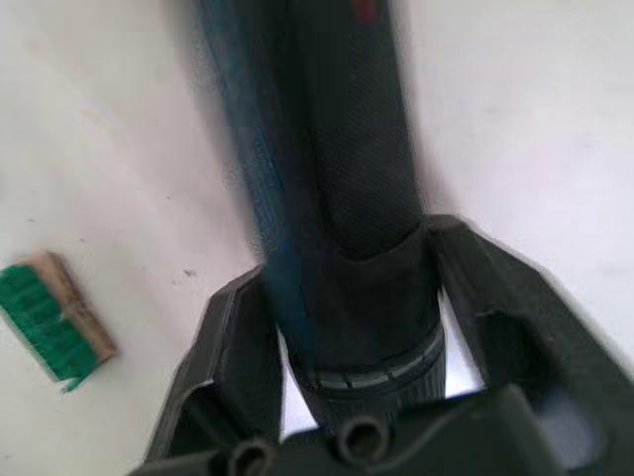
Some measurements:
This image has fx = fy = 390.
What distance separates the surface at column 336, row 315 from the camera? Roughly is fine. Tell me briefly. It's about 75 mm away.
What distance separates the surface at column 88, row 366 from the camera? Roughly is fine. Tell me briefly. It's about 139 mm away.
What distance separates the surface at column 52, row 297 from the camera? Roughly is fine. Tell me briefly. It's about 133 mm away.
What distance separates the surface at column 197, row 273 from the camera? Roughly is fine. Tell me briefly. It's about 121 mm away.
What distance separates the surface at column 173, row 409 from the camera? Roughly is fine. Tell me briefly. It's about 62 mm away.
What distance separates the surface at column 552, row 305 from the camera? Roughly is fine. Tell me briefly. It's about 62 mm away.
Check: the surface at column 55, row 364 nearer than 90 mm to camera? No
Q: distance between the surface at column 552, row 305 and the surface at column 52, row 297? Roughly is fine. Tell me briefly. It comes to 148 mm.
